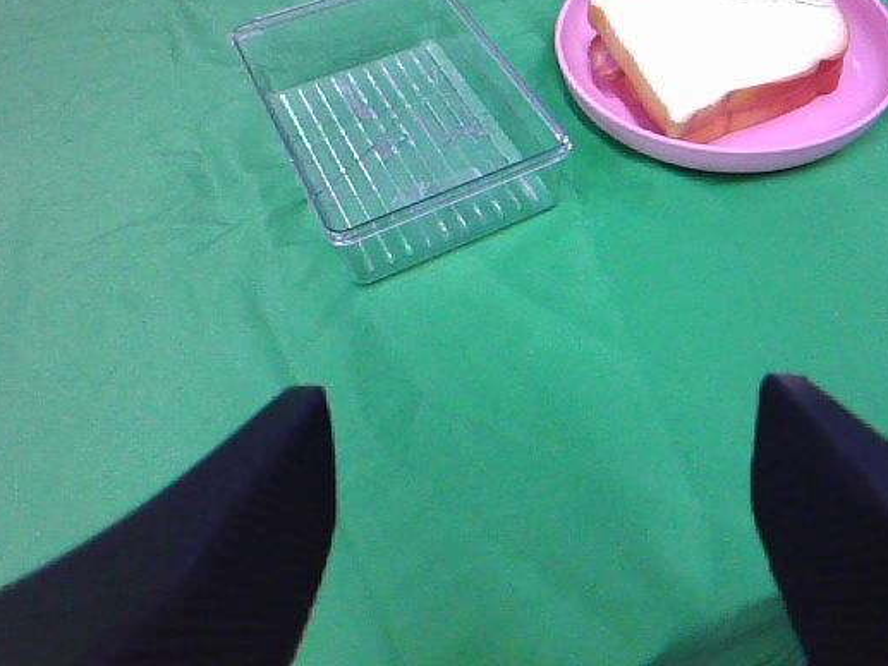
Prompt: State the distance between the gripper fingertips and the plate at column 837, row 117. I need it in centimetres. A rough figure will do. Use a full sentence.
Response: The distance from the fingertips to the plate is 44 cm.

